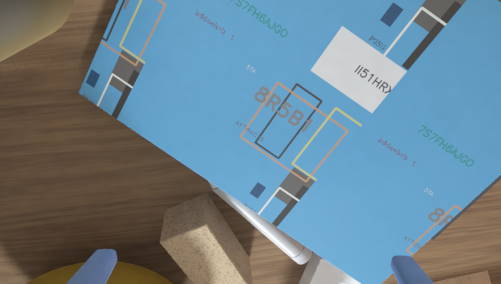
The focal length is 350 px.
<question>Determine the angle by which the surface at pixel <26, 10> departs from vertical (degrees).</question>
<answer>0 degrees</answer>
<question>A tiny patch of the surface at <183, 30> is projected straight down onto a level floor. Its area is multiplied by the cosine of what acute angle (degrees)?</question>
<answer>19 degrees</answer>
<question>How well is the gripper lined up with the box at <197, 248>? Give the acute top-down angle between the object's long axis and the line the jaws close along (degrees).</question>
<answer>66 degrees</answer>
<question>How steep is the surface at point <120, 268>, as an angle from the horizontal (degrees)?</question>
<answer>61 degrees</answer>
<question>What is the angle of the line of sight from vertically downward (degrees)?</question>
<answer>30 degrees</answer>
